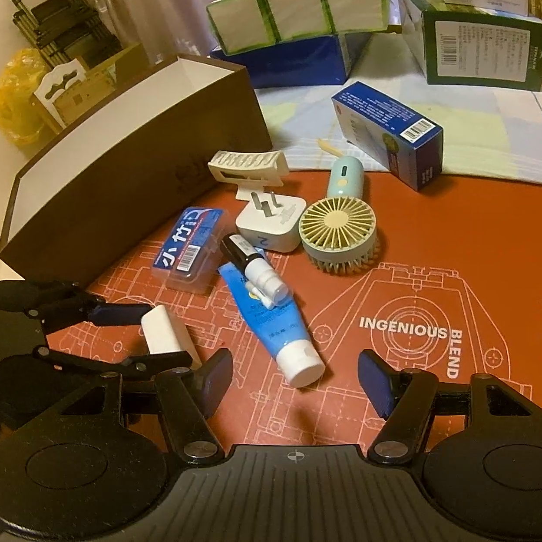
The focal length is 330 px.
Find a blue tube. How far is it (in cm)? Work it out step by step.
Location: (280, 329)
Edges: (254, 332), (296, 305)
Span in the image = √((296 - 254)² + (332 - 305)²) = 50 px
Real span ≈ 3.8 cm
Distance from the camera = focal length × real span / span in the image = 330 × 3.8 / 50 = 25.1 cm
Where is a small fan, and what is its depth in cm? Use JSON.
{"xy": [338, 227], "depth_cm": 25.0}
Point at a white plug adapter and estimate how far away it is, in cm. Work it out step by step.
Location: (268, 221)
Edges: (265, 248), (274, 194)
Span in the image = √((274 - 265)² + (248 - 194)²) = 55 px
Real span ≈ 5.0 cm
Distance from the camera = focal length × real span / span in the image = 330 × 5.0 / 55 = 30.0 cm
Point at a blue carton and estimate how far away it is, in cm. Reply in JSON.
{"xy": [401, 139], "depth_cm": 25.2}
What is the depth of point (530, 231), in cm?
24.1
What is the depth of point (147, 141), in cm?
28.1
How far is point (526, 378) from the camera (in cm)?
18.3
